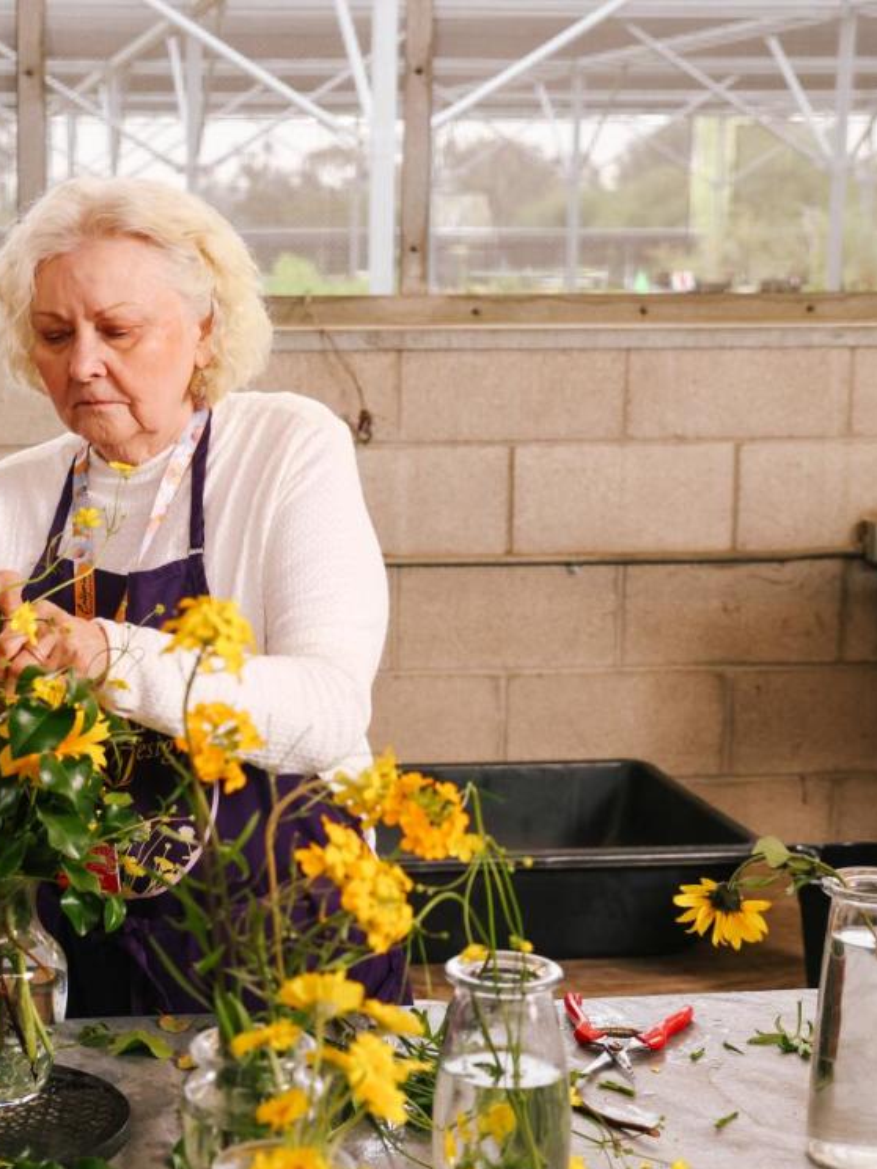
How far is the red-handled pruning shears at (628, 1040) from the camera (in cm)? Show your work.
Opposite edges: (562, 1003), (694, 1019)
Physical span parallel to the image plane ≈ 11.3 cm
Span in the image = √((694 − 562)² + (1019 − 1003)²) = 133 px
Focal length ≈ 1940 px
Depth = focal length × physical span ÷ span in the image = 1940 × 11.3 ÷ 133 = 164.8 cm
